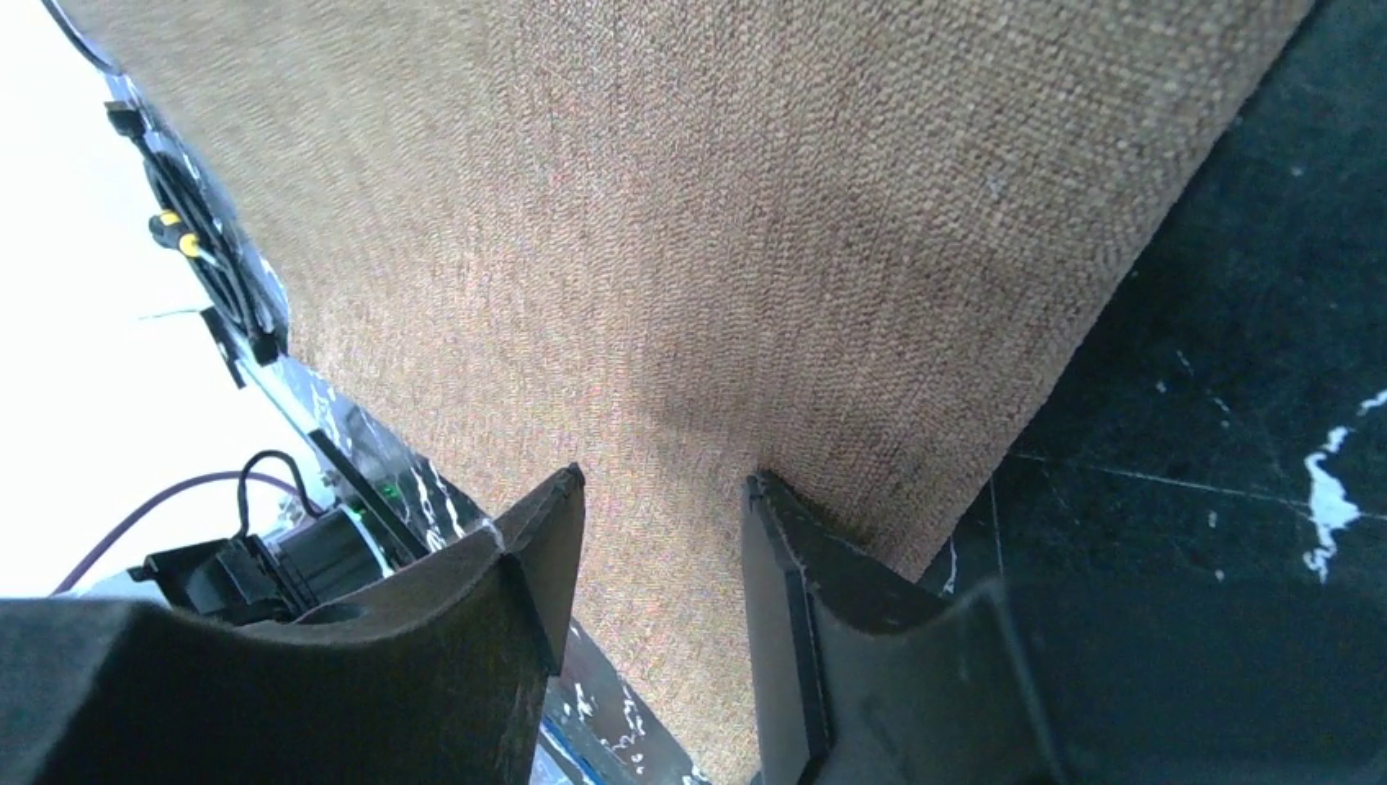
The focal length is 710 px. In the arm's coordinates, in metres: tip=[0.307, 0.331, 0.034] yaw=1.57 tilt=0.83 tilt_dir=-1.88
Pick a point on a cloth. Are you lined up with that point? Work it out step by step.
Cloth: at (686, 244)
Spot straight below the gripper: (698, 456)
Offset right in the picture ≈ -0.003 m
Offset up in the picture ≈ 0.050 m
Picture right, in the arm's axes = (cos(yaw), sin(yaw)) = (cos(1.57), sin(1.57)) = (0.001, 1.000)
Picture up, in the arm's axes = (-sin(yaw), cos(yaw)) = (-1.000, 0.001)
Move = offset right · picture right + offset up · picture up = -0.003 · (0.001, 1.000) + 0.050 · (-1.000, 0.001) = (-0.050, -0.003) m
Goal = tip + move = (0.307, 0.331) + (-0.050, -0.003) = (0.257, 0.328) m
Distance to move = √((-0.050)² + (-0.003)²) = 0.050 m
Lined up (within 0.02 m)? 0.050 ≥ 0.02, so no
